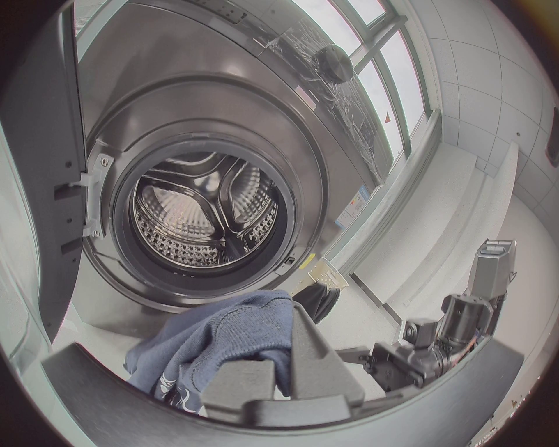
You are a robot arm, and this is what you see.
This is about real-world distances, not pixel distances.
Please estimate how far point 221,116 lies from point 379,253.
Answer:
about 2388 millimetres
Depth estimate for point 248,101, please.
Answer:
about 150 millimetres
Next: point 406,155 or point 379,253, which is closer to the camera?
Answer:
point 406,155
Let me know the depth of point 221,116.
Answer:
about 150 millimetres
How far is point 188,170 from where the picture was taken?
Answer:
about 393 millimetres
need distance point 406,155 to point 332,194
Answer:
about 2121 millimetres
Can you tell if point 332,194 is more than 520 millimetres away from the camera? Answer yes or no.
Answer:
no
